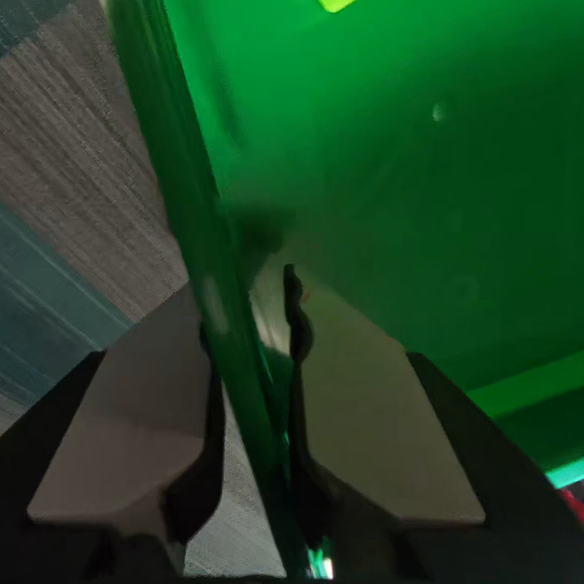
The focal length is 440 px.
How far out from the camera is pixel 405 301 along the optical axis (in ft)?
0.63

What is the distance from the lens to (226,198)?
15.5 centimetres

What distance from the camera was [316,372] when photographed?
90 mm

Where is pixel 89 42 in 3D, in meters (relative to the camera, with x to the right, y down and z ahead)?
(-0.401, -0.481, 0.838)

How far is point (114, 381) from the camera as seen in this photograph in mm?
84

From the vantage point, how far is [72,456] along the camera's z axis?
69 mm

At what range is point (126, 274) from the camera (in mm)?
979

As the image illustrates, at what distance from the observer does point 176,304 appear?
4.26 inches

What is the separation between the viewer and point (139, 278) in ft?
3.26

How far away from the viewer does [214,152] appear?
0.15m

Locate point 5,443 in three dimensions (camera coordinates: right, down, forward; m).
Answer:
(-0.049, 0.026, 0.070)
